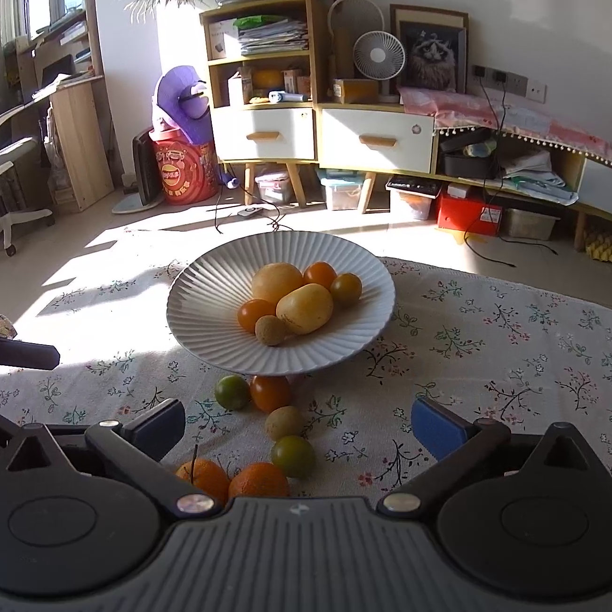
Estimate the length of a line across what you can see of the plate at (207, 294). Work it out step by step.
Actual size ≈ 20.0 cm
Edges: (167, 303), (394, 303)
Size in the image = 394 − 167 = 227 px
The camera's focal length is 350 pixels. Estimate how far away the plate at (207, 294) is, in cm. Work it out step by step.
Depth = focal length × actual size / size in the image = 350 × 20.0 / 227 = 30.8 cm
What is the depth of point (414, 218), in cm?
115.8
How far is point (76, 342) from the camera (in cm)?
31.9
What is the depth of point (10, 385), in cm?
27.1
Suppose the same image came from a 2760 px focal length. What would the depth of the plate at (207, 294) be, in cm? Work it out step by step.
Depth = focal length × actual size / size in the image = 2760 × 20.0 / 227 = 243.2 cm
